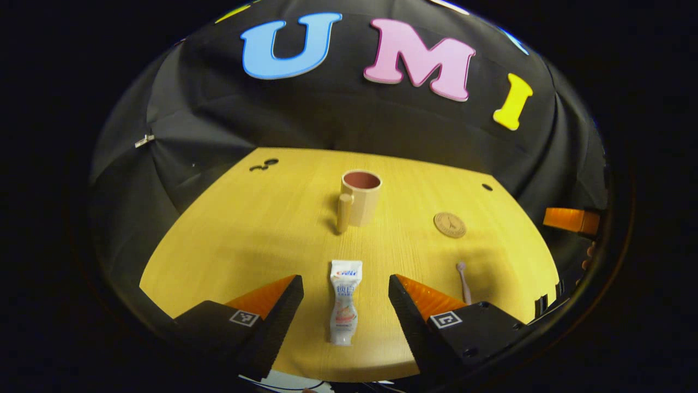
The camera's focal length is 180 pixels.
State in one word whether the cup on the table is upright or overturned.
Upright
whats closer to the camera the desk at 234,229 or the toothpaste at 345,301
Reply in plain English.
In the comparison between the desk at 234,229 and the toothpaste at 345,301, the closer to the camera is the toothpaste.
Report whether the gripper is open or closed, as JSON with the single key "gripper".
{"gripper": "open"}
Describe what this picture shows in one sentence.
A fisheye view from a gripper shows a light wooden table with a cup, a tube of toothpaste, a round coaster and a slim pinkish item on it, in front of a black cloth backdrop with the colorful letters U, M and I.
